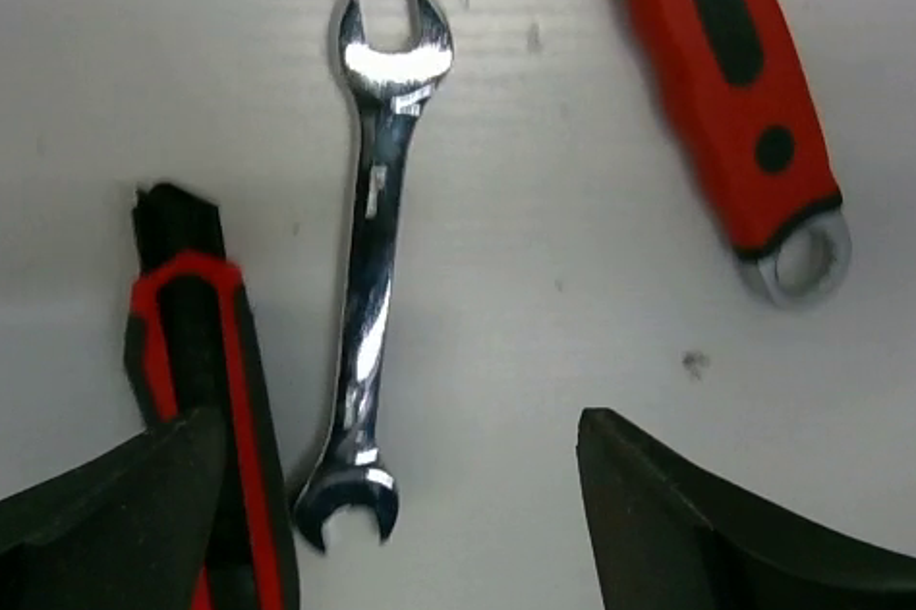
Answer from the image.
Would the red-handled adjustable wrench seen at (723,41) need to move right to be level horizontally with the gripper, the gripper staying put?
No
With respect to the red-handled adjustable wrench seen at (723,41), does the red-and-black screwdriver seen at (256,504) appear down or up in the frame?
Down
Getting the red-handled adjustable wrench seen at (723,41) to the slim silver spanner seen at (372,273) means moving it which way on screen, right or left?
Left
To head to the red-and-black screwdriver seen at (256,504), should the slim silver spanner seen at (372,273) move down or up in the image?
Down
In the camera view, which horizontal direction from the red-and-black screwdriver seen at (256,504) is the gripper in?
Right
